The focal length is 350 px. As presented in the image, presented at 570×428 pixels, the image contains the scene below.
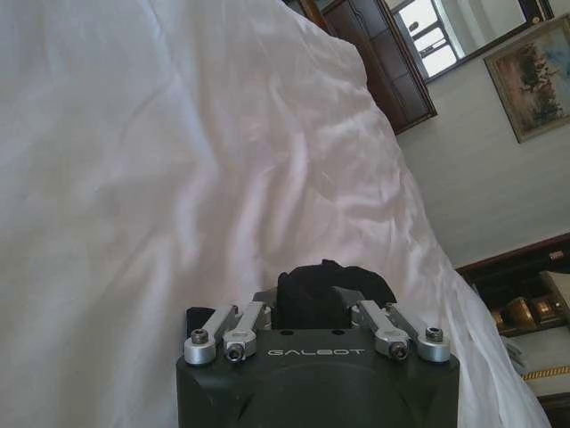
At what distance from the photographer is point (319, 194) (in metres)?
0.392

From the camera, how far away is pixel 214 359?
123 millimetres

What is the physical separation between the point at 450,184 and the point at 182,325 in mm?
3546

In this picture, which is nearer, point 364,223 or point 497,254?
point 364,223

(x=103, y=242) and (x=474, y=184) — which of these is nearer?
(x=103, y=242)

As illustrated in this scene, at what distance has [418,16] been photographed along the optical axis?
2.891 metres

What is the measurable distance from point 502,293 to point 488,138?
144.8 centimetres

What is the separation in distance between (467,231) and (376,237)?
3317mm

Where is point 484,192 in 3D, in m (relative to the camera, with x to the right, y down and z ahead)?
(1.838, -0.249, 3.247)

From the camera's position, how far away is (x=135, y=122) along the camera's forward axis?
184 millimetres

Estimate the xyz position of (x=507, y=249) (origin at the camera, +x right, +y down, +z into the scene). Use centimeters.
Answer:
(212.2, 29.3, 336.4)

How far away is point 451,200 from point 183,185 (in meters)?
3.557

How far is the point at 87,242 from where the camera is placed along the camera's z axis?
0.140 m

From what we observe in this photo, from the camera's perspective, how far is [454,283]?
1.410 m

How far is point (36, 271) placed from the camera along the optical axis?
120 millimetres

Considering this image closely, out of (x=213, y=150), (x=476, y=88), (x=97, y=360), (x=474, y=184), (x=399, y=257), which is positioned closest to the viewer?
(x=97, y=360)

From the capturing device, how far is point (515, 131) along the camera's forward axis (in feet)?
9.878

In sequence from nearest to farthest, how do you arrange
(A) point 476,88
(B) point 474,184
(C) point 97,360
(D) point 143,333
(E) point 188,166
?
(C) point 97,360, (D) point 143,333, (E) point 188,166, (A) point 476,88, (B) point 474,184

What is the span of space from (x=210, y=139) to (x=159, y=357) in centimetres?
14.1

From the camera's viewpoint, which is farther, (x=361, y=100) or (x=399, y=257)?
(x=361, y=100)

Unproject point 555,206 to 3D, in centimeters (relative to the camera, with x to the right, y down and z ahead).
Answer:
(240.2, -11.2, 312.0)

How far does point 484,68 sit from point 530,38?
0.358m

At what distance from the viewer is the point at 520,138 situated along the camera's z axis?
9.896ft
